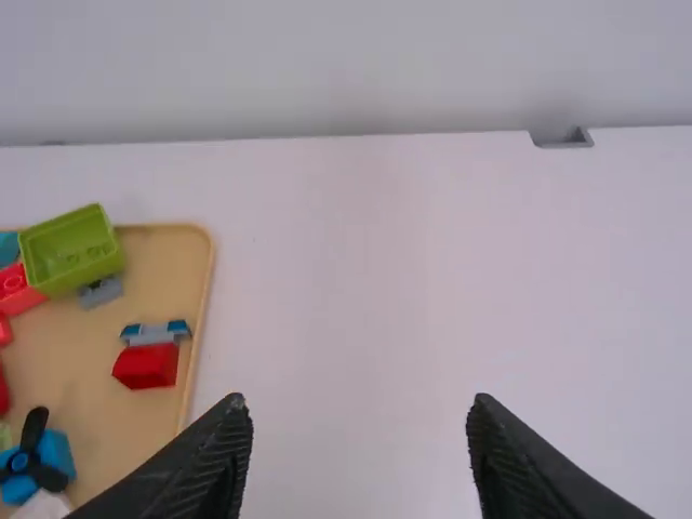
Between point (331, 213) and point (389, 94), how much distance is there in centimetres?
16.2

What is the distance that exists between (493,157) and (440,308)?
20.1 centimetres

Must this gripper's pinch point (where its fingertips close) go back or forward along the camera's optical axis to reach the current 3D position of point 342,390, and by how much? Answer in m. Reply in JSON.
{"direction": "forward", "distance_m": 0.215}

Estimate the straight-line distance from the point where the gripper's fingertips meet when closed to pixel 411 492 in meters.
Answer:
0.213

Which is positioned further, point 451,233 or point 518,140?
point 518,140

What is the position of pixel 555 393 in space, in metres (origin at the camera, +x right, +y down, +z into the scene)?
(0.146, 0.095, 0.307)

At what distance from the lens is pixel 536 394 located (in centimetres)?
30.7

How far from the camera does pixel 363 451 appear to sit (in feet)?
0.936

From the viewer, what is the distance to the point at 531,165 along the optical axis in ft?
1.458

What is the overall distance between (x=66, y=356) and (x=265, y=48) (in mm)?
330

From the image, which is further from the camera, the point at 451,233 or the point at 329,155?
the point at 329,155

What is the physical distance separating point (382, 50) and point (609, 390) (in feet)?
1.207

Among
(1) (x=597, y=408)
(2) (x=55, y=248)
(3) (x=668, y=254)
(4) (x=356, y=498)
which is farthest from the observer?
(3) (x=668, y=254)

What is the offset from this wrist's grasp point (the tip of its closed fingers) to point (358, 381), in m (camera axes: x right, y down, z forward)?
(0.002, 0.053, 0.219)

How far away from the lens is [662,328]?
33.6 centimetres

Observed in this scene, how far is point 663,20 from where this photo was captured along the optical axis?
0.412 metres

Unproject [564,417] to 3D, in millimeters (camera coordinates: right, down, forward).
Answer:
(149, 109, 297)

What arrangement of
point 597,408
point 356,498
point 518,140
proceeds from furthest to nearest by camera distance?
point 518,140
point 597,408
point 356,498

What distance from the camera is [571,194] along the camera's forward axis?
42.1 centimetres

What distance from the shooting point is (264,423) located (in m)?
0.296

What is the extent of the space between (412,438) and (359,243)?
0.173m

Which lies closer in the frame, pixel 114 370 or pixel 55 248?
pixel 114 370

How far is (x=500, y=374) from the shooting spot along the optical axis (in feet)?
1.035

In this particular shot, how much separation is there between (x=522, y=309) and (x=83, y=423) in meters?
0.340

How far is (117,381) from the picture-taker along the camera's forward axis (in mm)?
311

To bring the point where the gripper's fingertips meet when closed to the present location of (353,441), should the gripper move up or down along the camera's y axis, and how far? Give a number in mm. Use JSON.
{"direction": "down", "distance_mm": 88}

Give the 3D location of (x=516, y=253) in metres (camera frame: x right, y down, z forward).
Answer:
(0.145, -0.009, 0.379)
